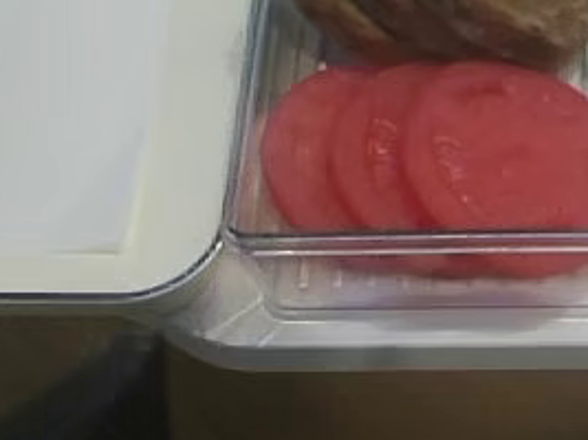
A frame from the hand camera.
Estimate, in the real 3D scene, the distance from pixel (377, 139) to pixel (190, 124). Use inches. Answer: That's roughly 3.3 inches.
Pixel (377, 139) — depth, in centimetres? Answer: Maybe 34.4 centimetres.
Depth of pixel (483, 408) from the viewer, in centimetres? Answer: Around 116.9 centimetres.
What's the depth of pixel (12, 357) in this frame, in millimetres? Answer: I'd estimate 1263 millimetres.
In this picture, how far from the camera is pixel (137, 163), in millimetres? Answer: It's 390 millimetres away.
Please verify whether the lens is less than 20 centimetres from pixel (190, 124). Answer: no
